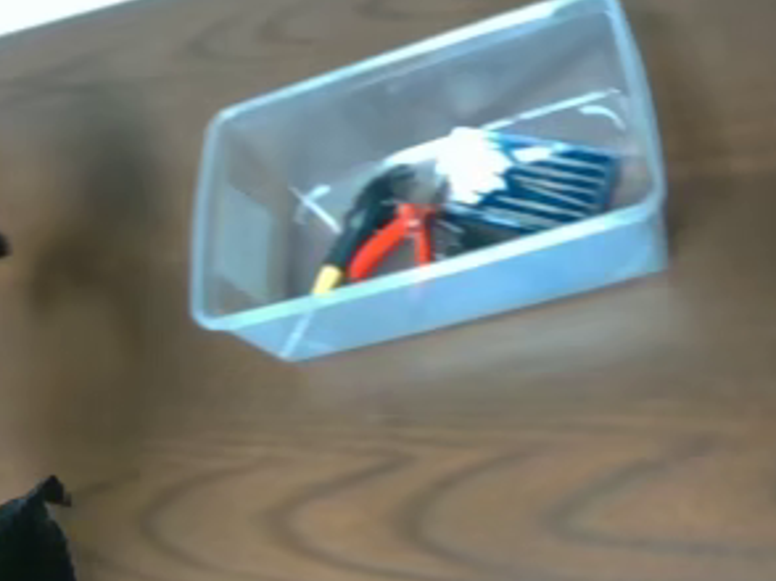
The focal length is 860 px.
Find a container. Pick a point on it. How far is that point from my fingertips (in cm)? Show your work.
Where the fingertips would meet: at (468, 567), depth ≈ 9.5 cm
Container: at (534, 72), depth ≈ 63.7 cm
Forward = object depth - fingertip depth = 63.7 - 9.5 = 54.2 cm
Right of the fingertips ≈ 4.8 cm
Down from the fingertips ≈ -16.8 cm
Total distance = sqrt(forward^2 + right^2 + down^2) = sqrt(54.2^2 + 4.8^2 + (-16.8)^2) = 56.9 cm
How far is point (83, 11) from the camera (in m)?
0.97
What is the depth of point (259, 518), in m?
0.59
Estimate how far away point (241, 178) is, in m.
0.65
